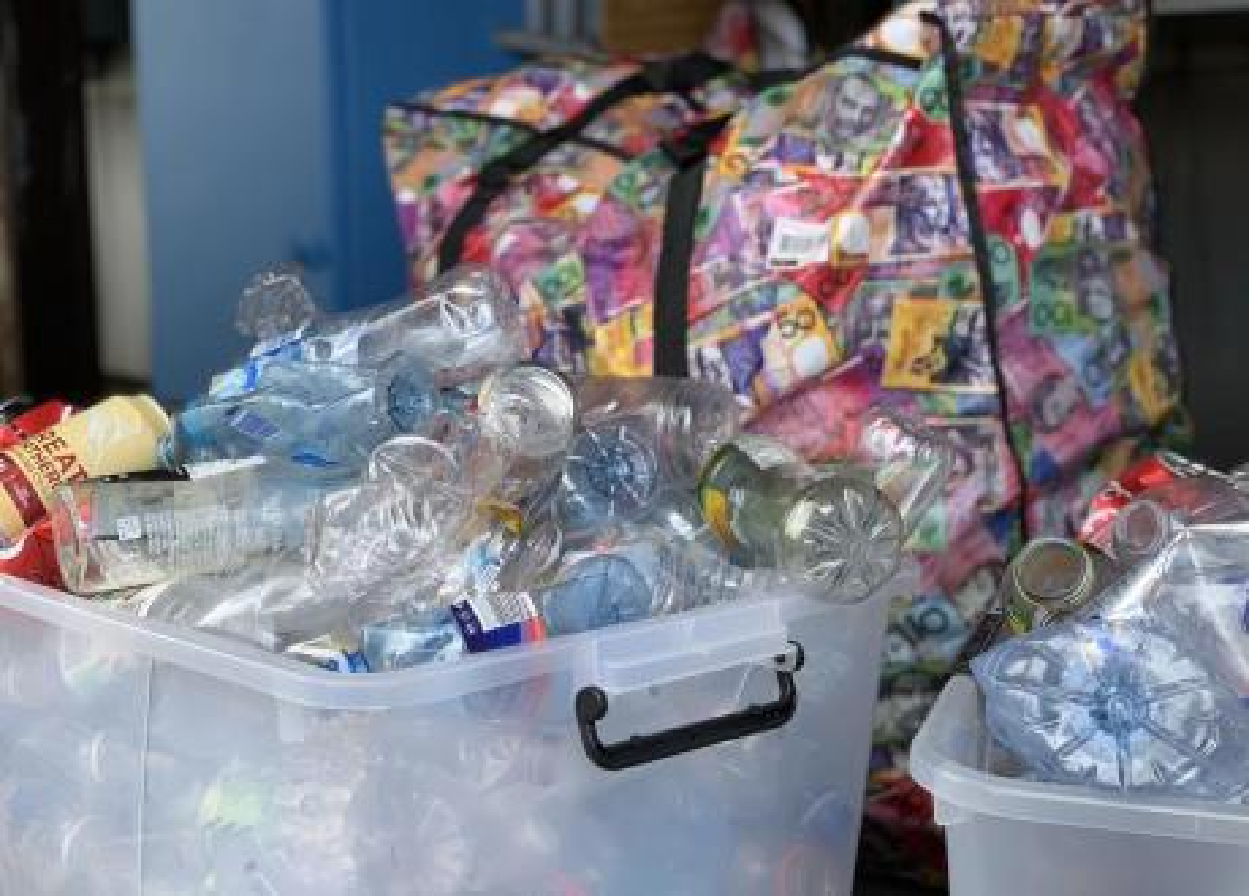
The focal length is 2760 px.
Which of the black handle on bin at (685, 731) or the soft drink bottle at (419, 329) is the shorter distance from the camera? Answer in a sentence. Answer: When the black handle on bin at (685, 731) and the soft drink bottle at (419, 329) are compared by distance to the camera, the closer is the black handle on bin.
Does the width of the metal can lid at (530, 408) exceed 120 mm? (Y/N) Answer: N.
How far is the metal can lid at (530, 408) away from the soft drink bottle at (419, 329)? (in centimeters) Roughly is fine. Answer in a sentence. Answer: The 3D distance between the metal can lid at (530, 408) and the soft drink bottle at (419, 329) comes to 17 cm.
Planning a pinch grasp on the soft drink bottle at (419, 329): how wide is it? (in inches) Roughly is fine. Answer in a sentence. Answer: The span of the soft drink bottle at (419, 329) from edge to edge is 2 in.
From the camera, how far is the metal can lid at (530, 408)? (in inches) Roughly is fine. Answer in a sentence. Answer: The camera is separated from the metal can lid at (530, 408) by 65 in.
